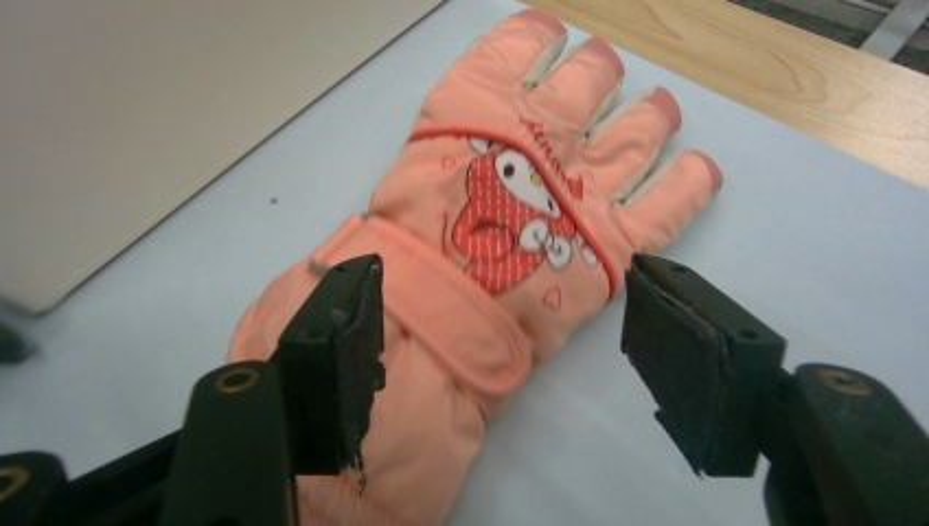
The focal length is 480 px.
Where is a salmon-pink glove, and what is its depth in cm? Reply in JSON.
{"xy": [524, 198], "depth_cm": 14.7}
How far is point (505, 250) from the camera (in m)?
0.142
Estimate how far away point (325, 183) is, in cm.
21.8
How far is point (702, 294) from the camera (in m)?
0.083
